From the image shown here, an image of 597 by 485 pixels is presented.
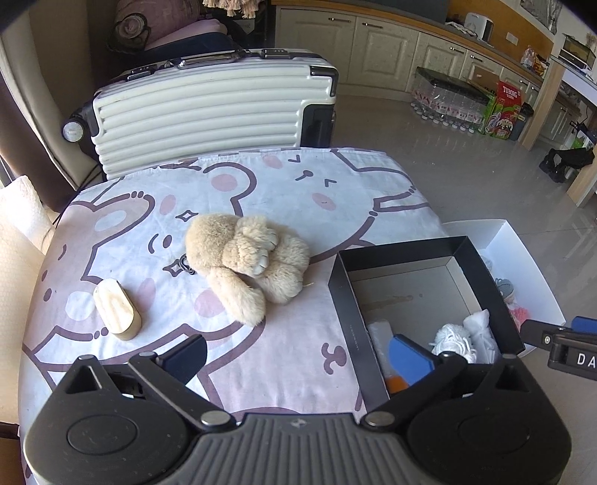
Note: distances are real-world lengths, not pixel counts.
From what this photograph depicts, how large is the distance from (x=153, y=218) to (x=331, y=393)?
37.2 cm

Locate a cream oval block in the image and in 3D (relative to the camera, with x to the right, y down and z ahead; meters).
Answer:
(116, 310), at (-0.225, 0.046, 0.292)

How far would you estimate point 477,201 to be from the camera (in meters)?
0.80

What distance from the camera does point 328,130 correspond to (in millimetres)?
529

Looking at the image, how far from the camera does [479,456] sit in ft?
0.13

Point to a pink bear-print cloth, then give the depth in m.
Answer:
[299,187], 0.464 m

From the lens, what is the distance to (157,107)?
0.38 m

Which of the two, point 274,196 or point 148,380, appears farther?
point 274,196

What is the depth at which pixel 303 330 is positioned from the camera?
1.046 feet

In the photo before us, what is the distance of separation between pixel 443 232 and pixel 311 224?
0.23 metres

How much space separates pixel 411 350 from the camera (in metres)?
0.11

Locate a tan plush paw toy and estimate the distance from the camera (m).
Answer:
(246, 269), 0.295 m

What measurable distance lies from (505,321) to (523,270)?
1.297ft

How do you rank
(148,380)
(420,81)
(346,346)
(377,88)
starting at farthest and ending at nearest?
(377,88)
(420,81)
(346,346)
(148,380)

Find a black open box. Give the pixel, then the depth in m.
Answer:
(500, 299), 0.282 m

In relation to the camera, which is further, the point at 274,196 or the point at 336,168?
the point at 336,168

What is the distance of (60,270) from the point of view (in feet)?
1.13

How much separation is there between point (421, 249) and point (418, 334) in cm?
10.9

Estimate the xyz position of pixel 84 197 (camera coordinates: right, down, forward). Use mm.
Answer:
(-438, -156, 434)

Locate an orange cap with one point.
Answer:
(396,384)

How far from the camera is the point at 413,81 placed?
112.3 centimetres

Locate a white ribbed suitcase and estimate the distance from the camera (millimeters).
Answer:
(209, 112), 425 millimeters

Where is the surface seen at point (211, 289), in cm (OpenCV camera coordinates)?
(-10.9, 2.0, 34.0)
